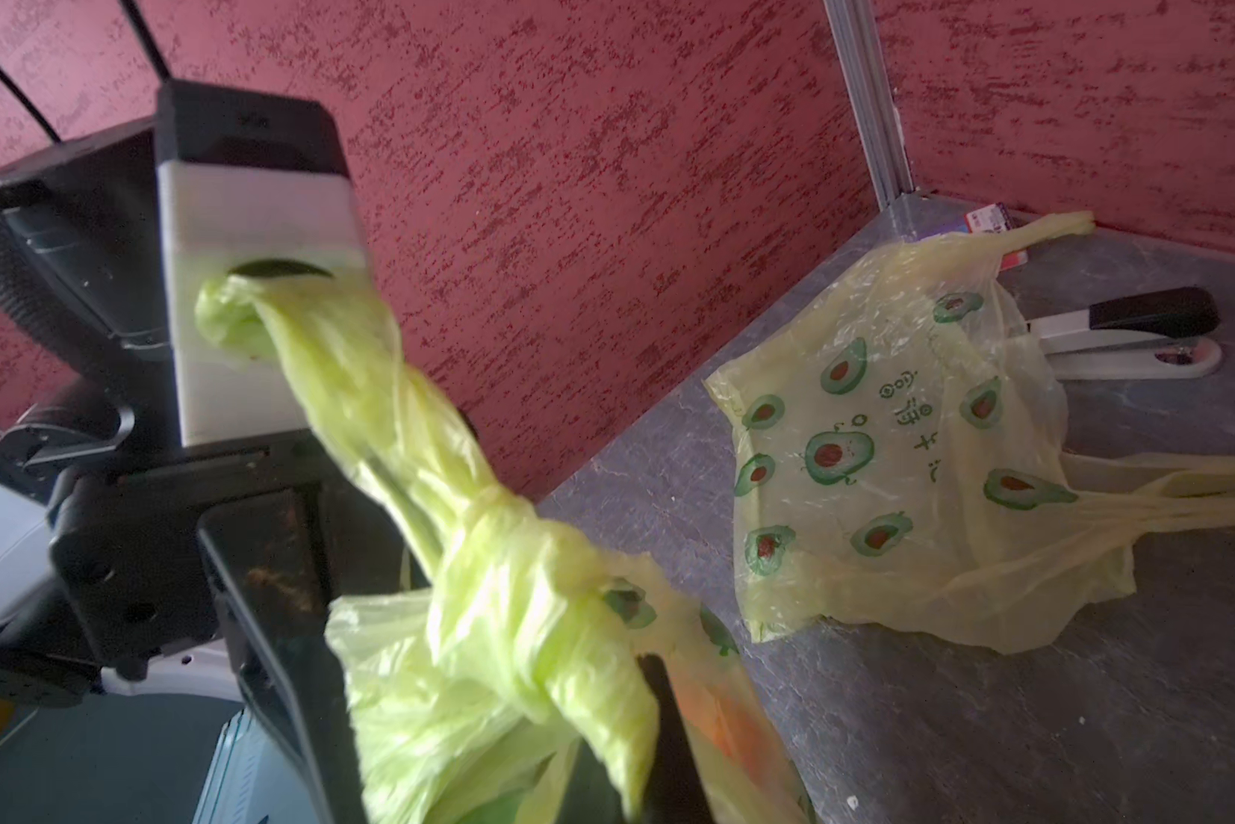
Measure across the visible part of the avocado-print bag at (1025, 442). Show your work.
Real size ≈ 34.0 cm
Edge pixels: (989, 233), (1059, 631)
Apparent size = √((1059 - 989)² + (631 - 233)²) = 404 px
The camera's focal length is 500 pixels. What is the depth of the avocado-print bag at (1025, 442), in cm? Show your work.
Depth = focal length · real size / apparent size = 500 · 34.0 / 404 = 42.1 cm
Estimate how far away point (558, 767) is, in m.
0.087
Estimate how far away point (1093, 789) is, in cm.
28.7
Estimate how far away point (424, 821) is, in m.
0.090
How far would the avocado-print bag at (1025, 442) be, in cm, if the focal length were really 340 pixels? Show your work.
Depth = focal length · real size / apparent size = 340 · 34.0 / 404 = 28.6 cm
